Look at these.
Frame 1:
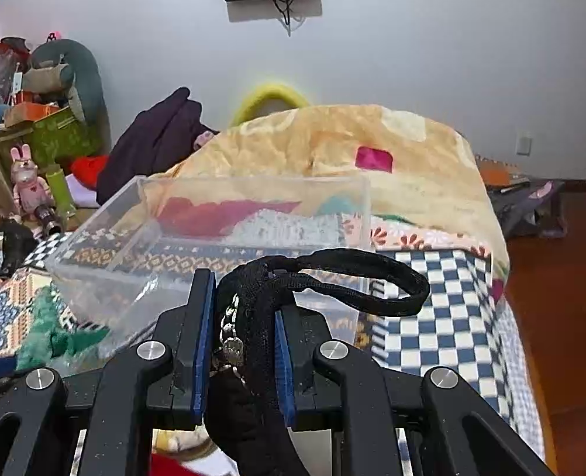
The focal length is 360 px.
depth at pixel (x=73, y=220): 0.97 meters.
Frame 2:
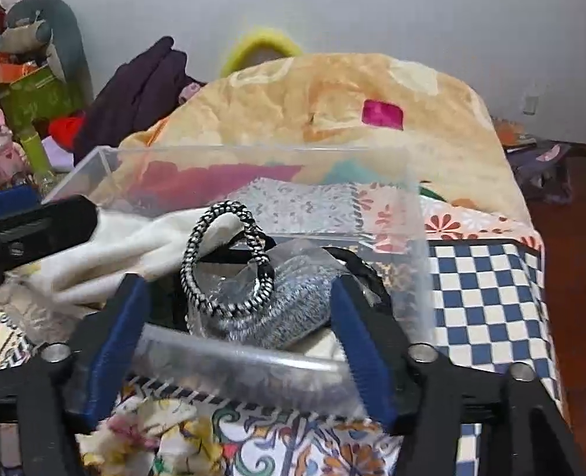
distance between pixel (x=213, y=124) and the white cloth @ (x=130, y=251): 0.60 meters.
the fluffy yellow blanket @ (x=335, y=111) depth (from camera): 0.68 meters.
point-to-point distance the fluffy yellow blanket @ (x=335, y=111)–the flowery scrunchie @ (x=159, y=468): 0.66 meters.
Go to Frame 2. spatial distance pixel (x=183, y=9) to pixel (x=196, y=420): 1.60 meters.
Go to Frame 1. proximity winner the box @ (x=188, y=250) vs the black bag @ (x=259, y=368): The black bag.
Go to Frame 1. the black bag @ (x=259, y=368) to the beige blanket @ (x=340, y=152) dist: 0.75 meters.
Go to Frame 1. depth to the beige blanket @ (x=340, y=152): 0.80 meters.
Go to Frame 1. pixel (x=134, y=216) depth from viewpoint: 0.38 meters.
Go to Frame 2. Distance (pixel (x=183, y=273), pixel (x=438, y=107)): 0.68 meters.
